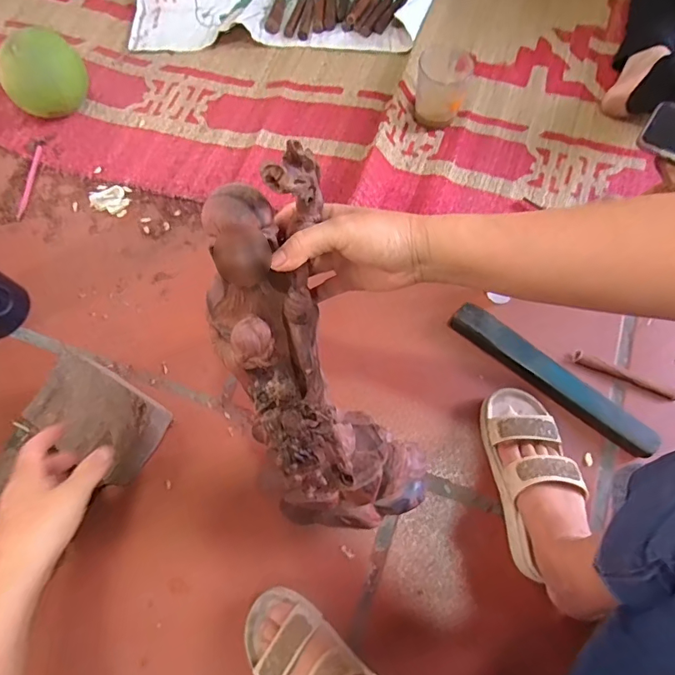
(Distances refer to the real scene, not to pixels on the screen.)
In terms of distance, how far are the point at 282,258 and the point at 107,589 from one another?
0.497 meters

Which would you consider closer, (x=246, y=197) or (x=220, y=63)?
(x=246, y=197)

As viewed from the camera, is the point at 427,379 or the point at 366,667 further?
the point at 427,379

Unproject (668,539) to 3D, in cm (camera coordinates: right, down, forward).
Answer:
(17.4, 10.6, 24.3)

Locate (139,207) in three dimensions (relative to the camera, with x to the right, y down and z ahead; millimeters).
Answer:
(-329, -217, 771)

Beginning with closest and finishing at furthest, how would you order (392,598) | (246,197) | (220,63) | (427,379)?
(246,197)
(392,598)
(427,379)
(220,63)

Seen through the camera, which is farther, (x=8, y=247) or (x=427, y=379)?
(x=8, y=247)

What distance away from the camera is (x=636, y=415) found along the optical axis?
60.3 centimetres

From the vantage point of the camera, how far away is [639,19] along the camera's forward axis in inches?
32.23

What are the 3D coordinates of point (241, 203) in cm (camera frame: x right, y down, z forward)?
(-6.3, -8.7, 30.1)

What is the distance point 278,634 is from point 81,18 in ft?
3.746

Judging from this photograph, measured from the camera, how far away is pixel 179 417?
64.3cm

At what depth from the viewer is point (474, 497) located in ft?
1.949

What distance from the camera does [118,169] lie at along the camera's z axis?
79.1 cm

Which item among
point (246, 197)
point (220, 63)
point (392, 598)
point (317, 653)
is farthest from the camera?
point (220, 63)

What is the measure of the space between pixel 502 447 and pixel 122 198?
2.272ft

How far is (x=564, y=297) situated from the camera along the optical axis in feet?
0.990

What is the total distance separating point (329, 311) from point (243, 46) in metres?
0.584

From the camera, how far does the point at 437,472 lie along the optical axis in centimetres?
61.1

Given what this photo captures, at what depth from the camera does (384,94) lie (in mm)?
822

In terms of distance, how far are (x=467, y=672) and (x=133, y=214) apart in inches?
31.28

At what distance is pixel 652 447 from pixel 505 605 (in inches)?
10.52

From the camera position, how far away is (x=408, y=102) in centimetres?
80.8
